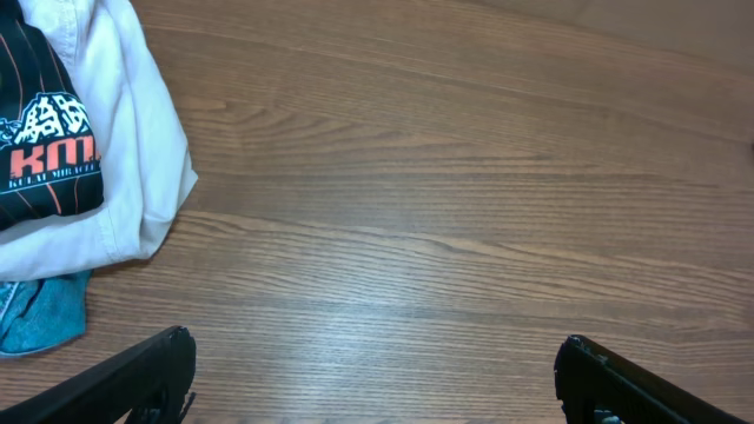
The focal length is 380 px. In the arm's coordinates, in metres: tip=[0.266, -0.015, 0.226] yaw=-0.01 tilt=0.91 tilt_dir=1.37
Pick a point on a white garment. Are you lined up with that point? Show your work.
White garment: at (53, 246)
Where the gripper would land if it went straight down: (302, 375)
Offset right in the image ~ -0.176 m
Offset up in the image ~ 0.074 m
Image right, in the arm's axes = (cos(yaw), sin(yaw)) = (cos(-0.01), sin(-0.01)) = (1.000, -0.010)
Image up, in the arm's axes = (-sin(yaw), cos(yaw)) = (0.010, 1.000)
Move = offset right * image right + offset up * image up = -0.176 * (1.000, -0.010) + 0.074 * (0.010, 1.000) = (-0.175, 0.076) m
Target = tip + move = (0.266, -0.015) + (-0.175, 0.076) = (0.091, 0.061) m
Length of the move = sqrt((-0.175)**2 + 0.076**2) = 0.191 m
Lined up (within 0.02 m)? 0.191 >= 0.02, so no
